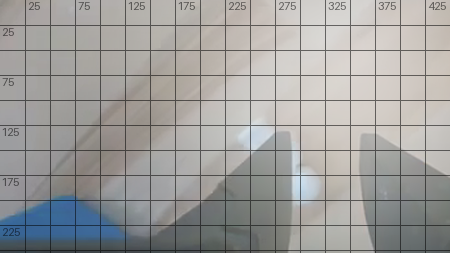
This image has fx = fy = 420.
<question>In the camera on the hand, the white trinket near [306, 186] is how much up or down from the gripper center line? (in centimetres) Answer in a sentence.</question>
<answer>Nudge it 3.4 centimetres down.</answer>
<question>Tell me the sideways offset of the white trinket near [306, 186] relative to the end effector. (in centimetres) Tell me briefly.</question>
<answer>Something like 0.4 centimetres left.</answer>
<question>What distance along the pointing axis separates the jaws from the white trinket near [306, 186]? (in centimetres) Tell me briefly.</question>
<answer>3.3 centimetres along the approach axis.</answer>
